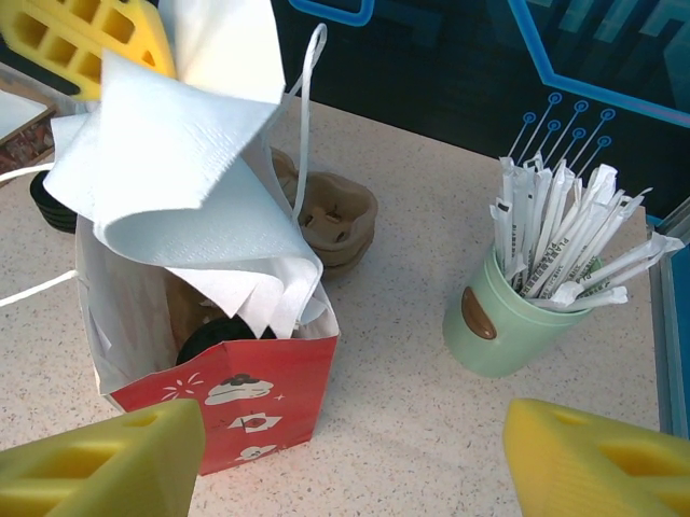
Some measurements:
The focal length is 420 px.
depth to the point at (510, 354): 42.6 centimetres
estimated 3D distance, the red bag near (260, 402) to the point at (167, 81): 19.6 centimetres
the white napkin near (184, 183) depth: 11.9 centimetres
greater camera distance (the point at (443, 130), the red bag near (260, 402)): the point at (443, 130)
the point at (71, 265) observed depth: 50.4 centimetres
